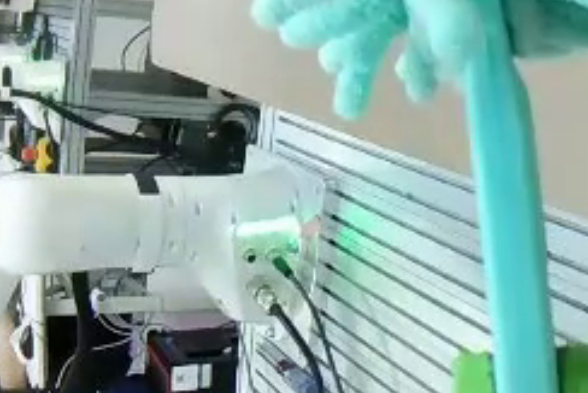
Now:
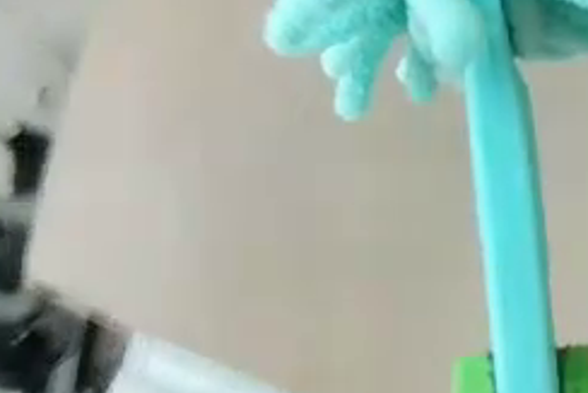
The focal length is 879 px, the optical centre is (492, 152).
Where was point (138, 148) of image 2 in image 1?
out of view
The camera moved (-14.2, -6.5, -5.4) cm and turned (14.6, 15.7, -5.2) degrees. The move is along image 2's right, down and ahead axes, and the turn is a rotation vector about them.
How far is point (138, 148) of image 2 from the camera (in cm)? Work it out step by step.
Match in image 1: out of view, so can't triangulate
Estimated depth ≈ 91.3 cm
